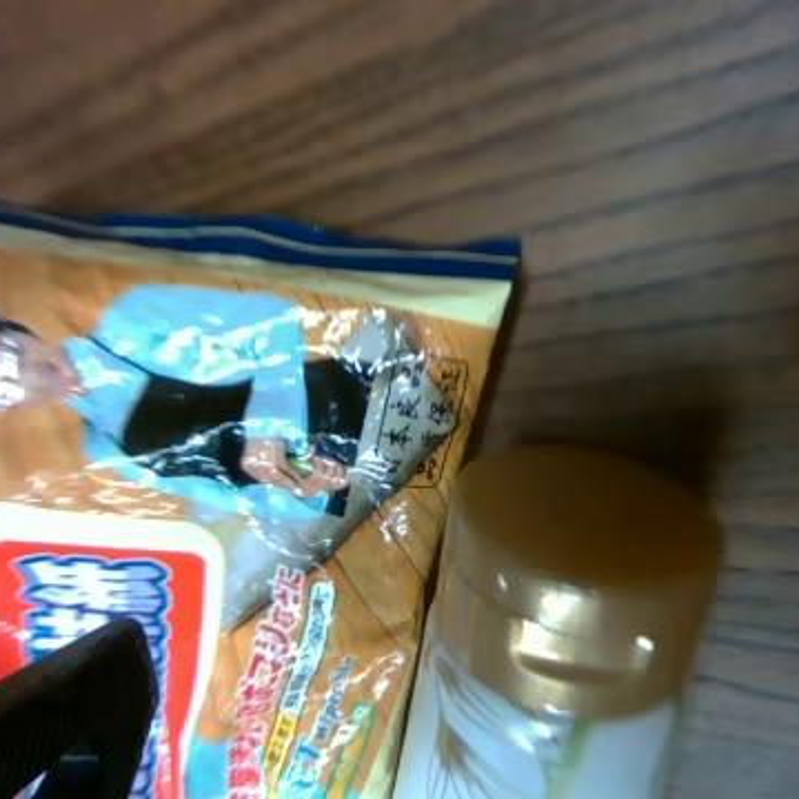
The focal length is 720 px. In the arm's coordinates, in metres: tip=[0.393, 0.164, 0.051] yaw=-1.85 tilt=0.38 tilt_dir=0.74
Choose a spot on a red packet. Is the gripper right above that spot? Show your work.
Red packet: at (63, 569)
Going straight down, the gripper lands at: (528, 608)
Offset right in the picture ≈ -0.094 m
Offset up in the picture ≈ -0.008 m, after correcting for the viewing angle (in raw pixels, the point is above the landing spot)
Picture right, in the arm's axes = (cos(yaw), sin(yaw)) = (cos(-1.85), sin(-1.85)) = (-0.276, -0.961)
Picture up, in the arm's axes = (-sin(yaw), cos(yaw)) = (0.961, -0.276)
Move = offset right × picture right + offset up × picture up = -0.094 × (-0.276, -0.961) + (-0.008) × (0.961, -0.276) = (0.018, 0.093) m
New position = tip + move = (0.393, 0.164) + (0.018, 0.093) = (0.411, 0.257) m
Distance to move = √(0.018² + 0.093²) = 0.095 m
Lined up (within 0.02 m)? 0.095 ≥ 0.02, so no
